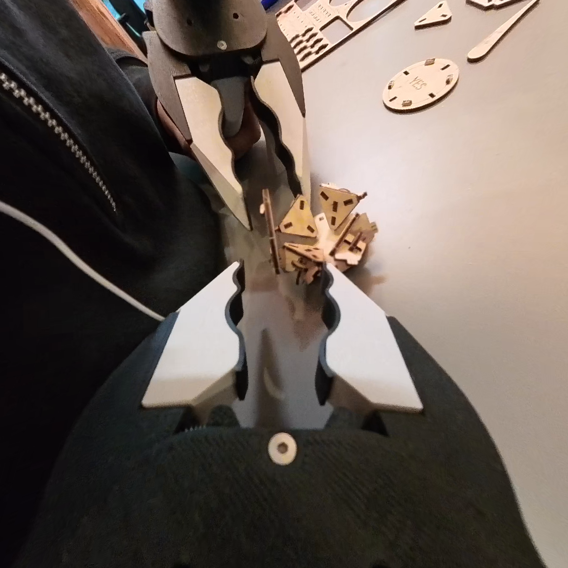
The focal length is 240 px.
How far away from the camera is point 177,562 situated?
0.037 m

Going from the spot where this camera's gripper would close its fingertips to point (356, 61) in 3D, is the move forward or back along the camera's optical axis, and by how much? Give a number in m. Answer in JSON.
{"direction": "forward", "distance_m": 0.087}

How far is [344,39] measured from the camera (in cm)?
25.9

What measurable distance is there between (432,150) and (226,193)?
0.485 ft

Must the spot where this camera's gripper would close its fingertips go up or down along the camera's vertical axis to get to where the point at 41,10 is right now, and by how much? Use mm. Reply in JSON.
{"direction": "up", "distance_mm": 141}

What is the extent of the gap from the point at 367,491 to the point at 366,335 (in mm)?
46

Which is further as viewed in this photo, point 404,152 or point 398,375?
point 404,152

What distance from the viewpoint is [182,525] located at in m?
0.040

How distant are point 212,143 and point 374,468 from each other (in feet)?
0.590

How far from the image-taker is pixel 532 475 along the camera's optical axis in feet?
0.313

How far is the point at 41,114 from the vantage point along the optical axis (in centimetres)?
9.8

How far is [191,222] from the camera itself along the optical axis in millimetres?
196

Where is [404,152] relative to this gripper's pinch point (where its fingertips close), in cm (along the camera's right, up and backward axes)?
(9.0, 8.3, -2.5)

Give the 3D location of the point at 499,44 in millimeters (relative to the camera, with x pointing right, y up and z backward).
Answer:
(159, 177, -176)

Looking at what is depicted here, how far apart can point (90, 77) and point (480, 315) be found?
262mm

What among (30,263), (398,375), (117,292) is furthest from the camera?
(117,292)

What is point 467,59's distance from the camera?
0.595ft

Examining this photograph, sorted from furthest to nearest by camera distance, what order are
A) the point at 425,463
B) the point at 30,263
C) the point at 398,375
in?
the point at 30,263 → the point at 398,375 → the point at 425,463

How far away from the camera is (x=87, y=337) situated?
105 millimetres

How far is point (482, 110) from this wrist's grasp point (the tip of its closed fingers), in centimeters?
17.1

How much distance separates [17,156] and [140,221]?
6.3cm

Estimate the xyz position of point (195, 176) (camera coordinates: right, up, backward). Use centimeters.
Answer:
(-10.1, 12.3, -27.3)

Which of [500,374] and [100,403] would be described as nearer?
[100,403]

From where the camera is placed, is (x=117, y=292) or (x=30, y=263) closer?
(x=30, y=263)

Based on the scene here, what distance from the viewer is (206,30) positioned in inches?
5.95

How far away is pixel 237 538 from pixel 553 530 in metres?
0.129

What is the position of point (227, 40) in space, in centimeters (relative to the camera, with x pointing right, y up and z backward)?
(-3.6, 15.7, -15.4)
